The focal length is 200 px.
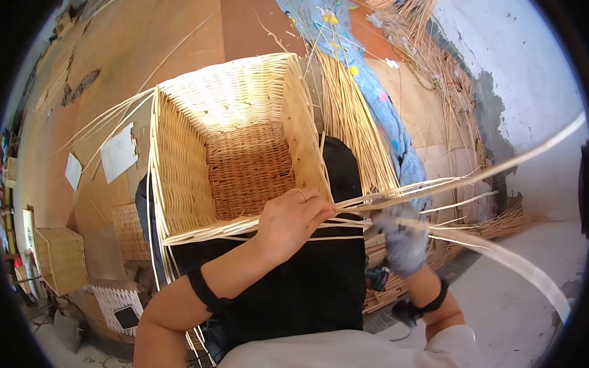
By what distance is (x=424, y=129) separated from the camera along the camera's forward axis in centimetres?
89.0

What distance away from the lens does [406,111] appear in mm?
892

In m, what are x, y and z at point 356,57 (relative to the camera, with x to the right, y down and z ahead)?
(0.317, -0.650, 0.820)

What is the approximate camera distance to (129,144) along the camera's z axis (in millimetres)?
655

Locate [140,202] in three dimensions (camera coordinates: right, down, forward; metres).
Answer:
(-0.301, 0.032, 0.296)

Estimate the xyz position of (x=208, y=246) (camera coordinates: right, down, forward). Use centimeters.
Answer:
(-17.9, 12.7, 36.5)

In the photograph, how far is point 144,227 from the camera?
29.1 cm

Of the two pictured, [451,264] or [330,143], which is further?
[451,264]

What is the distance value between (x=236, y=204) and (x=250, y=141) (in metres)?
0.199

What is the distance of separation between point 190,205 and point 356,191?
34.7cm

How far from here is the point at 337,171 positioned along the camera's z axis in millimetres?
370

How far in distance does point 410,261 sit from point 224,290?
0.805 ft

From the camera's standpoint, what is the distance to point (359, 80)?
0.796 m

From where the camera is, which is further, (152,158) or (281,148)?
(281,148)

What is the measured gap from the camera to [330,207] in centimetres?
27.3

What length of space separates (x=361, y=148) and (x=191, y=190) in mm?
660

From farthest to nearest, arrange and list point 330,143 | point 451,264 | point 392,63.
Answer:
1. point 392,63
2. point 451,264
3. point 330,143

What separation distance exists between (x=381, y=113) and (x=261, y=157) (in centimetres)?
58.8

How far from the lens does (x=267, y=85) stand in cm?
40.8

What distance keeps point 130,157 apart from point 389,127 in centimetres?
118.5

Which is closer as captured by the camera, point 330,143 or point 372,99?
point 330,143

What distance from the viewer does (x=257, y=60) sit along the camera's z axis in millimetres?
315

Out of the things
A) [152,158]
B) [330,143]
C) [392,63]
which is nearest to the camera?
[152,158]
